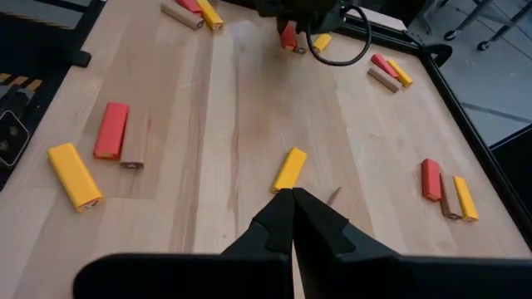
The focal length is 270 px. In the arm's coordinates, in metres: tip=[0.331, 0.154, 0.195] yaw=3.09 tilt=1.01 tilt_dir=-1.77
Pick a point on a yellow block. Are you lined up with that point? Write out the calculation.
Yellow block: pixel (80, 186)
Spot straight below the gripper: (231, 285)
Error right in the picture ≈ -0.160 m
Error up in the picture ≈ 0.077 m
Picture right, in the arm's axes = (cos(yaw), sin(yaw)) = (cos(3.09), sin(3.09)) = (-0.999, 0.052)
Picture up, in the arm's axes = (-sin(yaw), cos(yaw)) = (-0.052, -0.999)
Move = error right × picture right + error up × picture up = -0.160 × (-0.999, 0.052) + 0.077 × (-0.052, -0.999) = (0.156, -0.085) m
Goal = tip + move = (0.331, 0.154) + (0.156, -0.085) = (0.487, 0.069) m
Length of the move = √(0.156² + (-0.085)²) = 0.178 m
Lined up (within 0.02 m)? 0.178 ≥ 0.02, so no
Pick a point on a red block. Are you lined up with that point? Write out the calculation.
Red block: pixel (108, 146)
Spot straight below the gripper: (231, 285)
Error right in the picture ≈ -0.151 m
Error up in the picture ≈ 0.129 m
Picture right, in the arm's axes = (cos(yaw), sin(yaw)) = (cos(3.09), sin(3.09)) = (-0.999, 0.052)
Picture up, in the arm's axes = (-sin(yaw), cos(yaw)) = (-0.052, -0.999)
Move = error right × picture right + error up × picture up = -0.151 × (-0.999, 0.052) + 0.129 × (-0.052, -0.999) = (0.144, -0.137) m
Goal = tip + move = (0.331, 0.154) + (0.144, -0.137) = (0.475, 0.017) m
Length of the move = √(0.144² + (-0.137)²) = 0.199 m
Lined up (within 0.02 m)? 0.199 ≥ 0.02, so no
